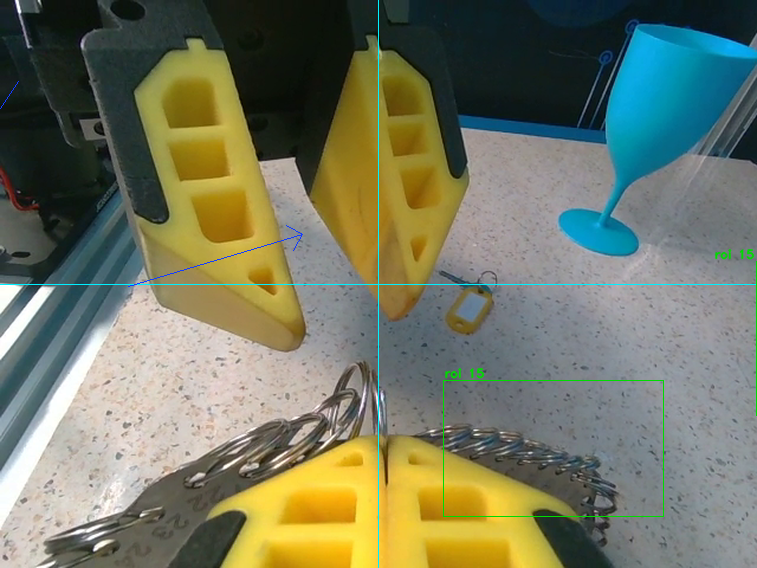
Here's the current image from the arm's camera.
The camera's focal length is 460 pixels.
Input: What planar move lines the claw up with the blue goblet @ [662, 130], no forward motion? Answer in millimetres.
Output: 204 mm right and 27 mm up
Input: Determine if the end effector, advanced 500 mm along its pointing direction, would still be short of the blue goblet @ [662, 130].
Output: No
